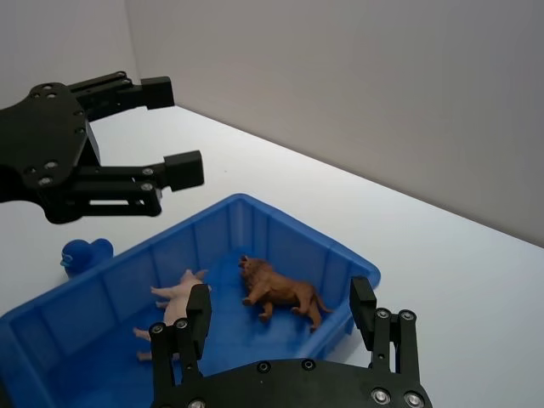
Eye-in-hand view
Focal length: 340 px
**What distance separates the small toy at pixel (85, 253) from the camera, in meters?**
0.336 meters

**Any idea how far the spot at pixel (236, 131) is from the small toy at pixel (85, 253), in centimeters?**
39.7 centimeters

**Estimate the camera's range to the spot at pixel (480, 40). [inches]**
15.0 inches

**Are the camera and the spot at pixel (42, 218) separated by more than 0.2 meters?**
yes

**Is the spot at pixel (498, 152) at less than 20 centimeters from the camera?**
no

